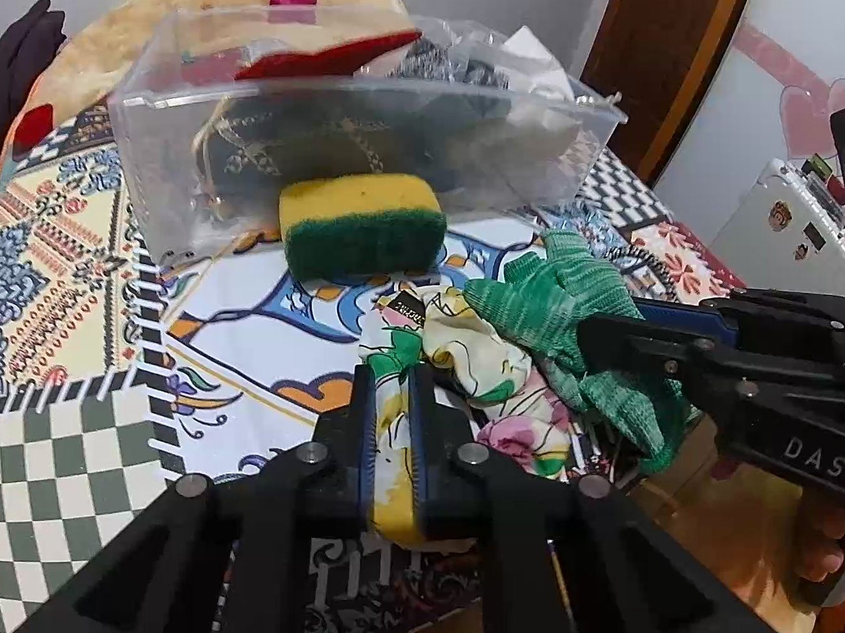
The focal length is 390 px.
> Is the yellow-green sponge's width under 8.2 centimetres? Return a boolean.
true
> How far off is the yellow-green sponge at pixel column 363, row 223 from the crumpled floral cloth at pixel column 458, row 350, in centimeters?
5.7 centimetres
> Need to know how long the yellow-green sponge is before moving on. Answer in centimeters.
6.3 centimetres
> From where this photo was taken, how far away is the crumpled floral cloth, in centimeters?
12.7 centimetres
